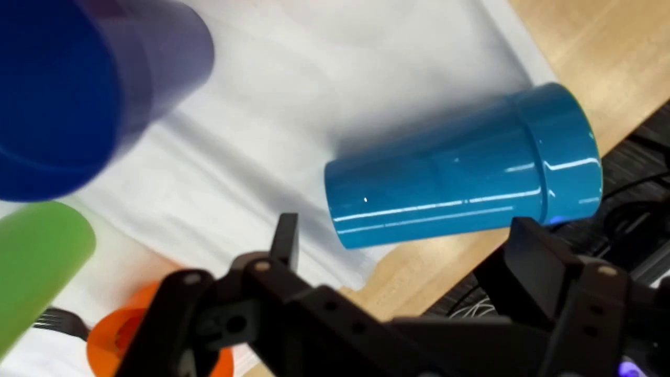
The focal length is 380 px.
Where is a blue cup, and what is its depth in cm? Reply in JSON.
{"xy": [503, 165], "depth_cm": 21.7}
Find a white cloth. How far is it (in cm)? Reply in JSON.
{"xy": [341, 71], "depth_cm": 27.3}
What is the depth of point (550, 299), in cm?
12.9
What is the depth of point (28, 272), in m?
0.258
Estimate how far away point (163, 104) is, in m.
0.169
